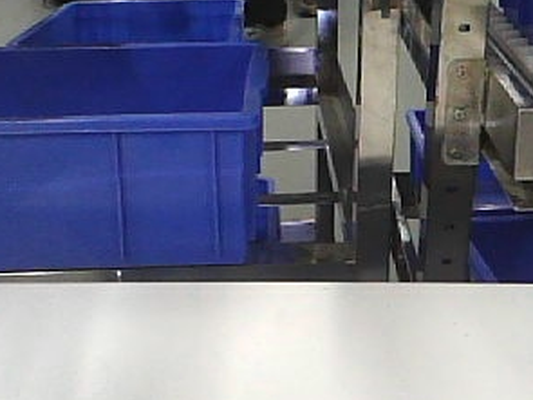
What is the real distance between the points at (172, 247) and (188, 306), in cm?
12.5
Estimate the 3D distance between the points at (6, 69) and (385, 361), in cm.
72.7
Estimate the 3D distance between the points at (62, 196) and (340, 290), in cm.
30.8
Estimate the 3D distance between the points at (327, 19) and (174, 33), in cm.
29.9
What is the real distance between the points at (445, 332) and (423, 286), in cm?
5.6
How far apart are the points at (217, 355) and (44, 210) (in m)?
0.279
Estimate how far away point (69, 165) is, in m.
0.921
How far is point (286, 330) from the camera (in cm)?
80.6
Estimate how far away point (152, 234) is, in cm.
94.7
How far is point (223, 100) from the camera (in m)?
1.250
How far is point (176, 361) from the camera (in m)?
0.772
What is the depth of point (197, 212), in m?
0.942
